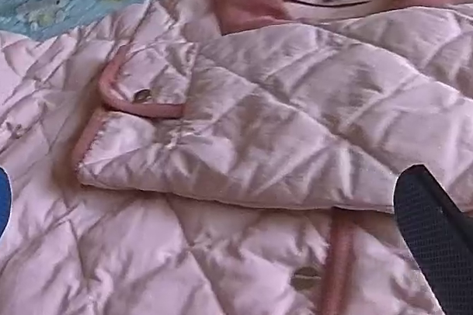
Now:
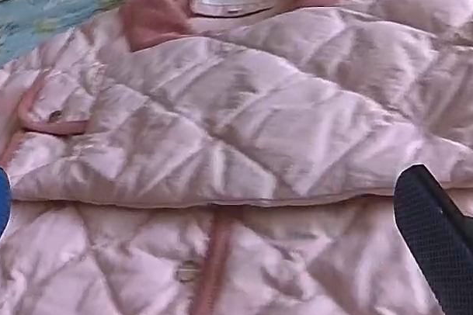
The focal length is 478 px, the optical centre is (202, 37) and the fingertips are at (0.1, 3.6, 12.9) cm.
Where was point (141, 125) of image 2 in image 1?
[252, 115]
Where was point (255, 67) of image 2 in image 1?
[376, 64]
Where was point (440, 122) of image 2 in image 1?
out of view
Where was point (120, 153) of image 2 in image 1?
[228, 144]
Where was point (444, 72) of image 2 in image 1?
out of view
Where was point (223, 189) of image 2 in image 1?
[351, 193]
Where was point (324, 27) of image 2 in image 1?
[440, 29]
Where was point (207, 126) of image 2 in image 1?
[329, 124]
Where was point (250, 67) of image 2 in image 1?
[371, 63]
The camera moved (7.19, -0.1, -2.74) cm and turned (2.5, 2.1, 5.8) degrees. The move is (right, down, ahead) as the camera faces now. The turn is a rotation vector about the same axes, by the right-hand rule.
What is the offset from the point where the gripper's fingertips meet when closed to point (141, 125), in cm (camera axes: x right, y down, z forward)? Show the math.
Same point in image 1: (252, 115)
Lens distortion: small
Without the rotation = (252, 115) rotated by (-2.5, -2.1, -5.8) degrees = (243, 132)
Disparity in x = 243 − 141 = 102 px
Pixels from centre = 243 − 202 = 41 px
Depth = (focal length × move right − pixels from centre × move ahead) / disparity = (478 × 7.19 − 41 × (-2.74)) / 102 = (3436.82 − (-112.34)) / 102 = 3549.16 / 102 = 34.8 cm
Right of the camera = (x − centre x) × depth / focal length = (141 − 202) × 34.8 / 478 = -4.4 cm
Down from the camera = (y − centre y) × depth / focal length = (125 − 37) × 34.8 / 478 = 6.4 cm
From the fingertips = (right, down, depth) − fingertips = (-4.4, 6.4, 34.8) − (0.1, 3.6, 12.9) = (-4.5, 2.8, 21.9) cm
Between the fingers? no
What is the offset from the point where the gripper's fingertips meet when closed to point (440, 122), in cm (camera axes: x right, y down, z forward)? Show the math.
Same point in image 1: out of view, so can't triangulate
Estimated depth ≈ 26.6 cm
Right of the camera ≈ 14.7 cm
Down from the camera ≈ 5.3 cm
From the fingertips = (right, down, depth) − fingertips = (14.7, 5.3, 26.6) − (0.1, 3.6, 12.9) = (14.6, 1.7, 13.7) cm
Between the fingers? no
